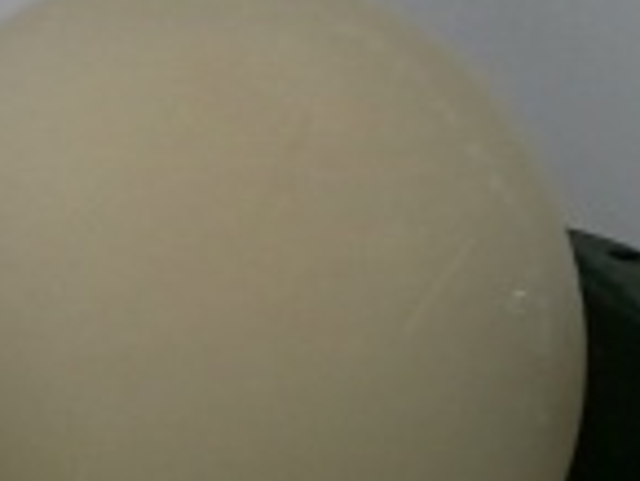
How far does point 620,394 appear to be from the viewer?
8.4 cm

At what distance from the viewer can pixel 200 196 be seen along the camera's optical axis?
0.072 m

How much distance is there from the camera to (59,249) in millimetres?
70

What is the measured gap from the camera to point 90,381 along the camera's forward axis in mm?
69

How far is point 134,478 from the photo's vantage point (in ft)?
0.225

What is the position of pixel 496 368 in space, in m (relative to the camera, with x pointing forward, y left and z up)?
(0.076, -0.012, -0.009)

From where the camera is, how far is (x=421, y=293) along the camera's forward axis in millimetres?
75

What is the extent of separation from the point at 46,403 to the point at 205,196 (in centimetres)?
1.9

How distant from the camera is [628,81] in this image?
0.411ft

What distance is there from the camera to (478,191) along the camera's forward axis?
0.078 meters

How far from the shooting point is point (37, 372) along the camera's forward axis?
6.9cm

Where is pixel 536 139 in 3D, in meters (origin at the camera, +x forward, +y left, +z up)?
(0.122, -0.024, 0.012)

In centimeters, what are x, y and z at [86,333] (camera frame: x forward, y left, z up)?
(7.0, 1.7, -0.7)

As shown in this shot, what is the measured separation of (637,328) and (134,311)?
0.126 feet

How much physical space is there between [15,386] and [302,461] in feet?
0.071
